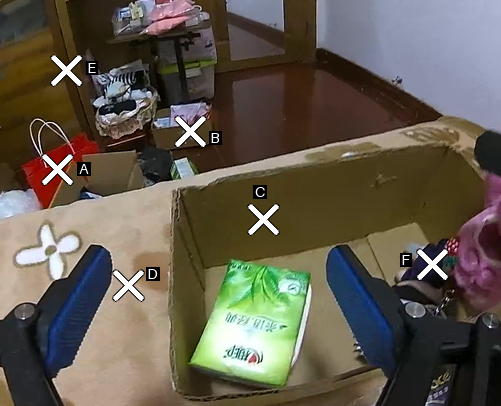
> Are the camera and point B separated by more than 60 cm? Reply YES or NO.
YES
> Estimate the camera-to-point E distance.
~91.9 cm
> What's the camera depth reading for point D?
~26.9 cm
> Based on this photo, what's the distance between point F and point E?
~125.1 cm
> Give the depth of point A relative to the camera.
~66.5 cm
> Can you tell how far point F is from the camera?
~20.0 cm
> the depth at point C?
~24.4 cm
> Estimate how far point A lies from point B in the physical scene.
~57.6 cm
